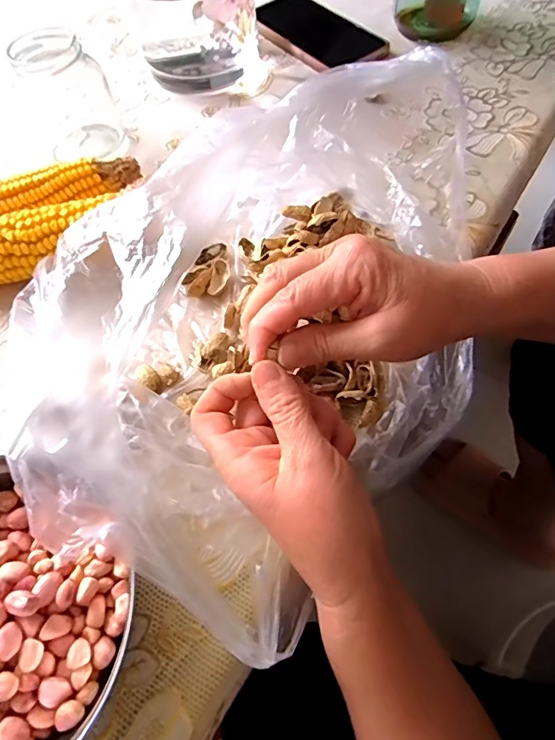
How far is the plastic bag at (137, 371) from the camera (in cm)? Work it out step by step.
Edges: (251, 109), (251, 668)
Physical span ≈ 32.7 cm
Span in pixels = 668 − 109 = 559 px
Focal length ≈ 480 px
Distance from the camera = focal length × physical span ÷ span in pixels = 480 × 32.7 ÷ 559 = 28.1 cm
